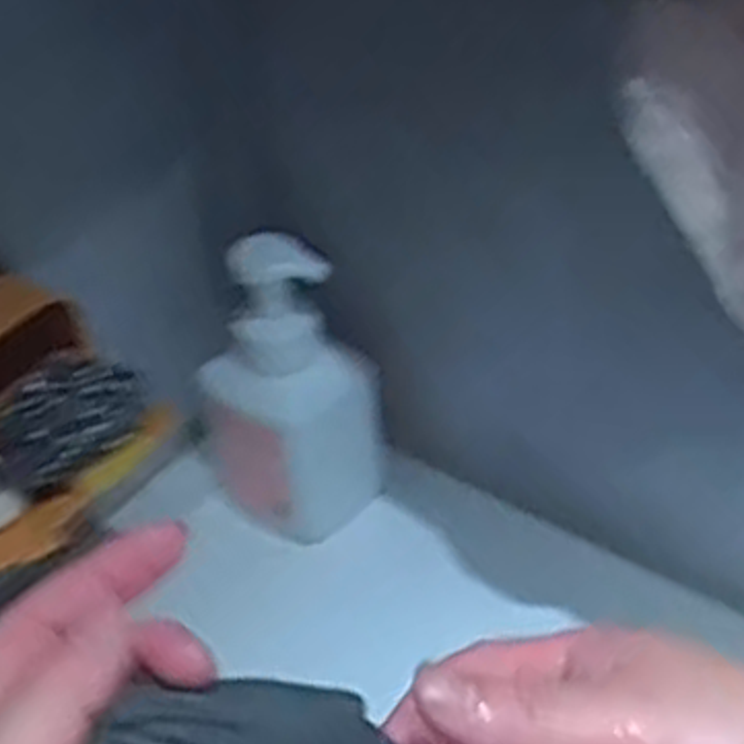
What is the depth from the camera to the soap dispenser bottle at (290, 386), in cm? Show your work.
Edge pixels: (265, 232), (310, 543)
True size across the line of sight ~ 17.3 cm
Size in the image = sqrt((310 - 265)**2 + (543 - 232)**2) = 314 px
Focal length ~ 1340 px
Distance = focal length * true size / size in the image = 1340 * 17.3 / 314 = 73.8 cm
